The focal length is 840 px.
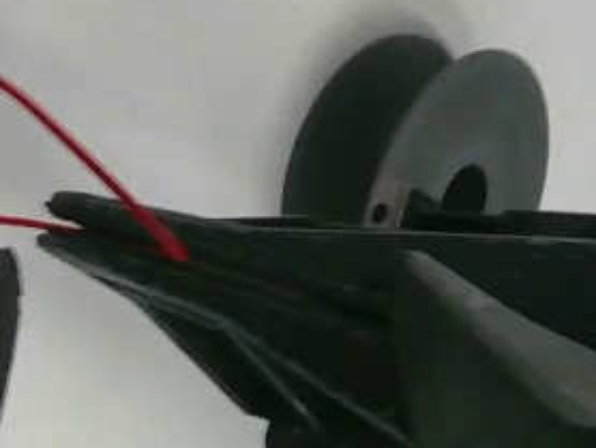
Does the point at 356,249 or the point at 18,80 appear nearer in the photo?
the point at 356,249

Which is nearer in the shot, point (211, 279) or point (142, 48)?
point (211, 279)

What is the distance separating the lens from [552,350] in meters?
0.101

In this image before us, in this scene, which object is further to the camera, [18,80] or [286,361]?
[18,80]

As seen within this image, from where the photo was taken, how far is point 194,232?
0.164 metres

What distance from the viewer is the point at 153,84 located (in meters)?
0.416

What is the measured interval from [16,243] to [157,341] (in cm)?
11.5

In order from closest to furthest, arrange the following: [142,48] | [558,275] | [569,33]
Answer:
1. [558,275]
2. [142,48]
3. [569,33]

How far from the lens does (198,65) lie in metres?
0.434

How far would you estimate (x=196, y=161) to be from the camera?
45.2 centimetres

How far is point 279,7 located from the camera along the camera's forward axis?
0.464 m

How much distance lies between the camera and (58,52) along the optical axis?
1.218 ft

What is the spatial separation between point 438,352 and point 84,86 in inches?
11.93

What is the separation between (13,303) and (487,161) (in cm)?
44.5

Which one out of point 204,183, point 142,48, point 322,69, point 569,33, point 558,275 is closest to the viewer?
point 558,275

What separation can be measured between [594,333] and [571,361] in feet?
0.194

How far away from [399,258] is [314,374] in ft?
0.100

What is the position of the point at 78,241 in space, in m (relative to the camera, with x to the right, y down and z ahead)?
(-0.043, 0.003, 0.163)

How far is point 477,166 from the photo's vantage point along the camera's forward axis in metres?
0.546

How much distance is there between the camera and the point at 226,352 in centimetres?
20.0

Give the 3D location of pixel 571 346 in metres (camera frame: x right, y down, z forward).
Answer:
(0.032, 0.014, 0.103)

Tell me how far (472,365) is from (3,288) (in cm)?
7.3

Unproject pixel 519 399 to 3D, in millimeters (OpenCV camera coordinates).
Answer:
(22, 18, 90)
